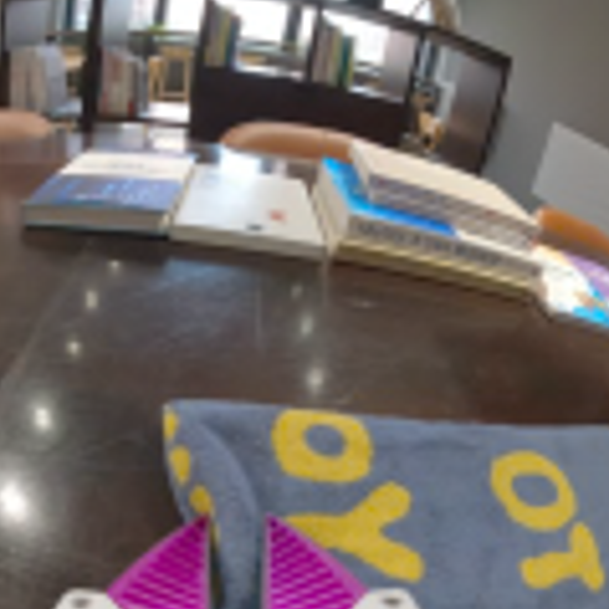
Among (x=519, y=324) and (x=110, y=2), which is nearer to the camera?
(x=519, y=324)

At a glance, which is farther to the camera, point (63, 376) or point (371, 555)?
point (63, 376)

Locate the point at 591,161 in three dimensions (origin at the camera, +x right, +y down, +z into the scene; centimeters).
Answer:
(216.0, -109.0, 264.0)

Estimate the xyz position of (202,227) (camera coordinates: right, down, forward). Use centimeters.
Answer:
(-9.4, -7.3, 40.9)

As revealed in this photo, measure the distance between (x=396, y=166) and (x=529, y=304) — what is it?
0.741 feet

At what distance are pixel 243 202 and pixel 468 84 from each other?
171.9cm

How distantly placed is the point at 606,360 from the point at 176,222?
0.50m

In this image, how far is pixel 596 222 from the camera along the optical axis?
2623 millimetres

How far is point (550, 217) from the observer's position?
0.95 m

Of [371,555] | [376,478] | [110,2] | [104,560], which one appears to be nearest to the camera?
[104,560]

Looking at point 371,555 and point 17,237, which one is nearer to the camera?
point 371,555

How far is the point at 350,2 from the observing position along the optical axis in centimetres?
131.9

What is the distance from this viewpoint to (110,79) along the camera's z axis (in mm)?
1334

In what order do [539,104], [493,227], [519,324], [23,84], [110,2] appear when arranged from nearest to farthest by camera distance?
[519,324]
[493,227]
[110,2]
[23,84]
[539,104]

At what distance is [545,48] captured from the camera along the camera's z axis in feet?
10.27

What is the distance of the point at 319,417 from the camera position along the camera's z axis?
0.793 feet

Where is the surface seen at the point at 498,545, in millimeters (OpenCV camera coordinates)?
(109, 122, 195)

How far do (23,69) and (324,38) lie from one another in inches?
43.60

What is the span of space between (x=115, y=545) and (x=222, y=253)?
0.29 metres

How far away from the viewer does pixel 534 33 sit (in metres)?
3.22

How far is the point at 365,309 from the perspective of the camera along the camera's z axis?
38.3 centimetres

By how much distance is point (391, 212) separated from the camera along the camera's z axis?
1.503ft

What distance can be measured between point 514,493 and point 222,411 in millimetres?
178
